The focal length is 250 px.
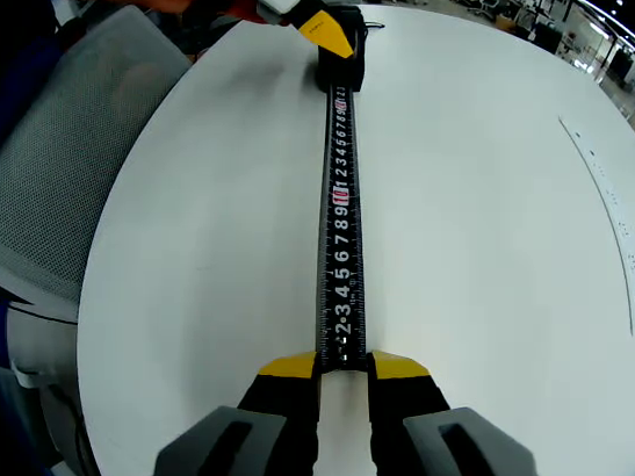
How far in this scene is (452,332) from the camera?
12.6 cm

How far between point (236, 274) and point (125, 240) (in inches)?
5.18

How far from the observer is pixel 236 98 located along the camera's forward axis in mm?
239

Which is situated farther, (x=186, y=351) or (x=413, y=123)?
(x=413, y=123)

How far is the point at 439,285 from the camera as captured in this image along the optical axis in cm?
13.8

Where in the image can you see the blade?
(340, 232)

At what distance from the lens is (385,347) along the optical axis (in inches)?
5.05

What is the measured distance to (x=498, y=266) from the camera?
0.446 ft

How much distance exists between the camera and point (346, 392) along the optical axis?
0.392ft

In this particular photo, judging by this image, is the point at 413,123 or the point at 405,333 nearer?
the point at 405,333

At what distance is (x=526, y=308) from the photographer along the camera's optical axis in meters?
0.12

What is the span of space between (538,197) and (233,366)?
0.27 meters

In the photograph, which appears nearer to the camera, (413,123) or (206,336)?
(206,336)

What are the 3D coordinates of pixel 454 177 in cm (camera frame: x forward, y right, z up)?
(16.7, 10.6, 4.8)

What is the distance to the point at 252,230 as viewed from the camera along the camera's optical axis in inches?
6.60

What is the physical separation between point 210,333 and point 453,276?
6.34 inches

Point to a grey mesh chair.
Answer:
(63, 174)

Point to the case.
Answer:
(340, 59)

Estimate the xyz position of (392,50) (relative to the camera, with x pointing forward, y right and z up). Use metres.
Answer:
(0.259, 0.099, 0.263)

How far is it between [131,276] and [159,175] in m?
0.10
